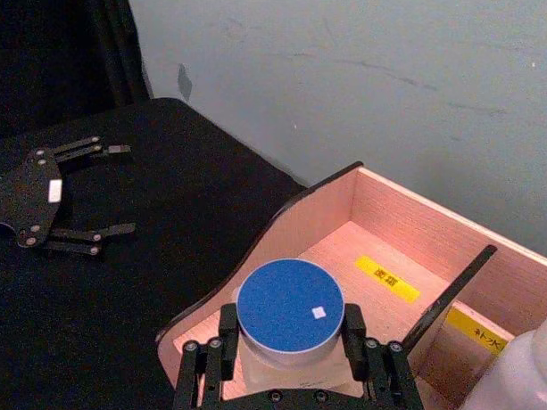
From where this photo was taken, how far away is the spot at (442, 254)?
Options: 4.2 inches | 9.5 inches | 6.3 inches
9.5 inches
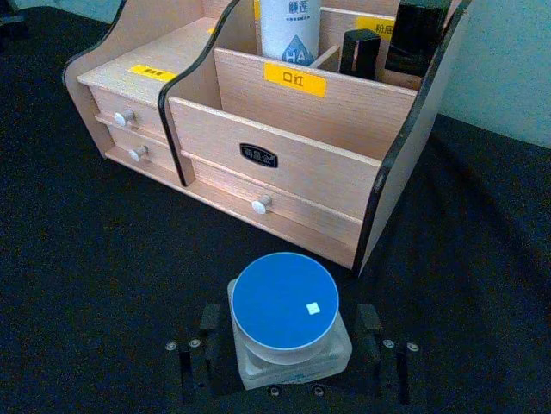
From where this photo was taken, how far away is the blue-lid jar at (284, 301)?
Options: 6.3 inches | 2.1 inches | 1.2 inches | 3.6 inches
6.3 inches
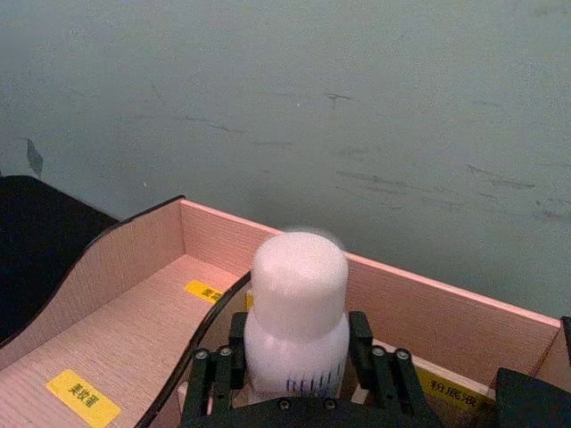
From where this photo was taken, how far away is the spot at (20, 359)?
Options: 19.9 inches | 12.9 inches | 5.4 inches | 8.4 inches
8.4 inches
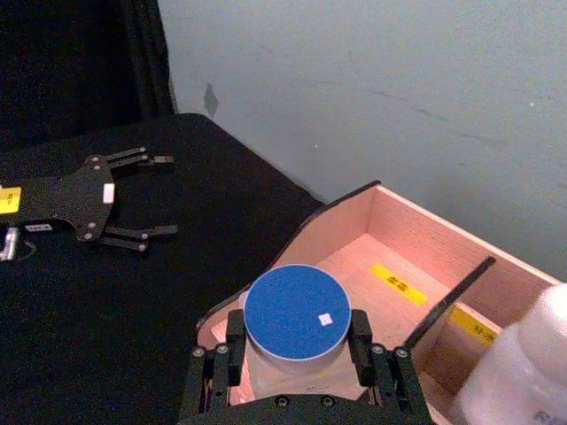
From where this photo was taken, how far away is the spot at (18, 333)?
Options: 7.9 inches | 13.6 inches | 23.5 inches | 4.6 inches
13.6 inches
